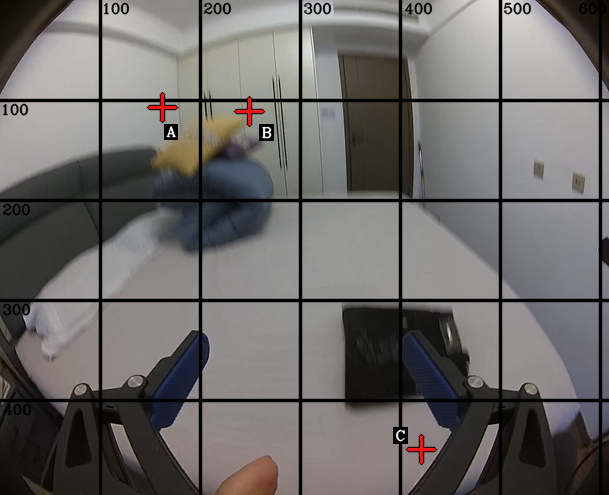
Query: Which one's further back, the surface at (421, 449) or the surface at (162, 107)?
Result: The surface at (162, 107).
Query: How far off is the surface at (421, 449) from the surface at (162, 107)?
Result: 10.5 feet.
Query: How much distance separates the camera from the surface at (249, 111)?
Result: 7.8 feet.
